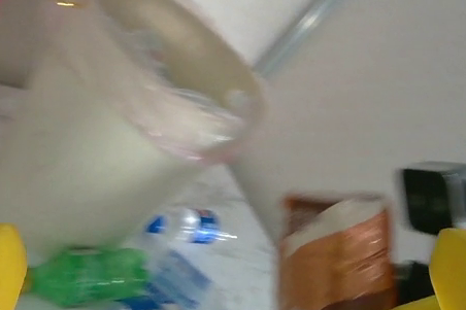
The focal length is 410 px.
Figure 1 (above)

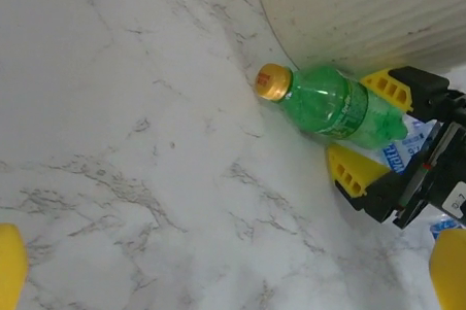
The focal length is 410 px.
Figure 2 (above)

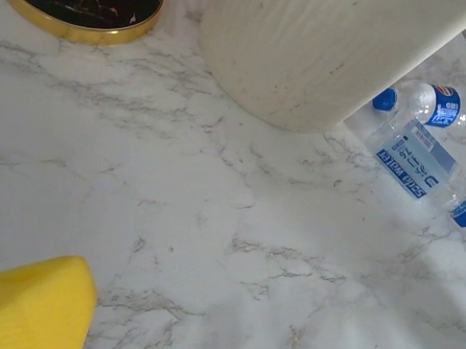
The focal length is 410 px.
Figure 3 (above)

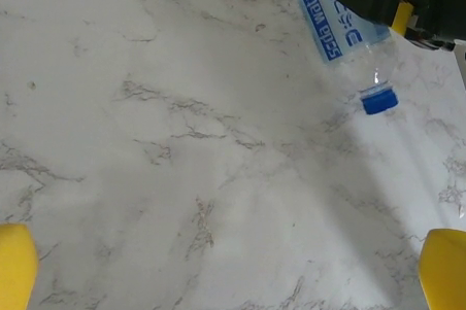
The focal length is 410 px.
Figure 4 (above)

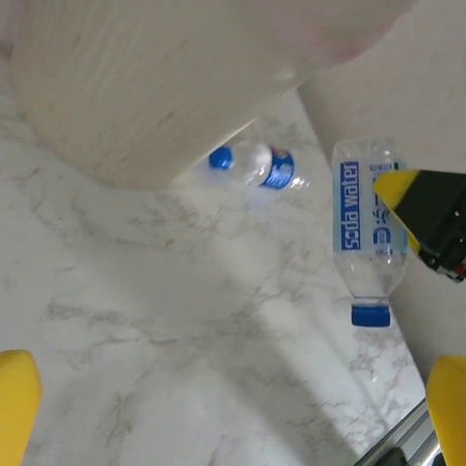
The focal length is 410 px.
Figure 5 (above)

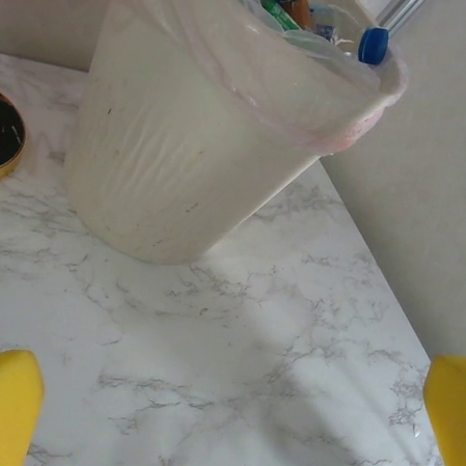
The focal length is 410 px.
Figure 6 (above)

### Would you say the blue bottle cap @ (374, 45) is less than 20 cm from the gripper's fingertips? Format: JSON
{"answer": false}

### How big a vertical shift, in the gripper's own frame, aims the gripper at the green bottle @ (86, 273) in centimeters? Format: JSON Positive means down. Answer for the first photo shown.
{"down_cm": 30.3}

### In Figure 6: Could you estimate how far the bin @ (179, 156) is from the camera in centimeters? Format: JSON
{"answer_cm": 33.2}

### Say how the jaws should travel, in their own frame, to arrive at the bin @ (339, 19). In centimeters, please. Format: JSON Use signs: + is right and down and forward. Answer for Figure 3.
{"right_cm": 3.6, "down_cm": -0.8, "forward_cm": 25.3}

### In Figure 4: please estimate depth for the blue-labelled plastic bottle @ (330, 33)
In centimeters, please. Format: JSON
{"answer_cm": 38.5}

